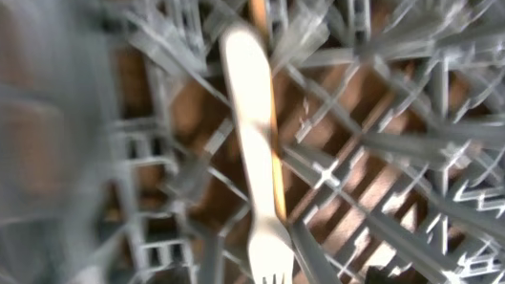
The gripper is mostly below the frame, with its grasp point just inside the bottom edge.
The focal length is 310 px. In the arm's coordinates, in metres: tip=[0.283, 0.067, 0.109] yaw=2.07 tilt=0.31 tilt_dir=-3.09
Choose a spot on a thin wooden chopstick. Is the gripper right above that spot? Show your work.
Thin wooden chopstick: at (278, 201)
Spot straight below the gripper: (255, 206)
Offset right in the image ≈ 0.013 m
Offset up in the image ≈ 0.002 m
Image right, in the arm's axes = (cos(yaw), sin(yaw)) = (cos(2.07), sin(2.07)) = (-0.479, 0.878)
Image up, in the arm's axes = (-sin(yaw), cos(yaw)) = (-0.878, -0.479)
Move = offset right * image right + offset up * image up = 0.013 * (-0.479, 0.878) + 0.002 * (-0.878, -0.479) = (-0.008, 0.010) m
Target = tip + move = (0.283, 0.067) + (-0.008, 0.010) = (0.275, 0.077) m
Distance to move = sqrt((-0.008)^2 + 0.010^2) = 0.013 m
Lined up (within 0.02 m)? 0.013 < 0.02, so yes
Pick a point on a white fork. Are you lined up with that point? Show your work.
White fork: at (256, 147)
Spot straight below the gripper: (255, 206)
Offset right in the image ≈ 0.001 m
Offset up in the image ≈ 0.033 m
Image right, in the arm's axes = (cos(yaw), sin(yaw)) = (cos(2.07), sin(2.07)) = (-0.479, 0.878)
Image up, in the arm's axes = (-sin(yaw), cos(yaw)) = (-0.878, -0.479)
Move = offset right * image right + offset up * image up = 0.001 * (-0.479, 0.878) + 0.033 * (-0.878, -0.479) = (-0.029, -0.015) m
Target = tip + move = (0.283, 0.067) + (-0.029, -0.015) = (0.254, 0.052) m
Distance to move = sqrt((-0.029)^2 + (-0.015)^2) = 0.033 m
Lined up (within 0.02 m)? 0.033 >= 0.02, so no
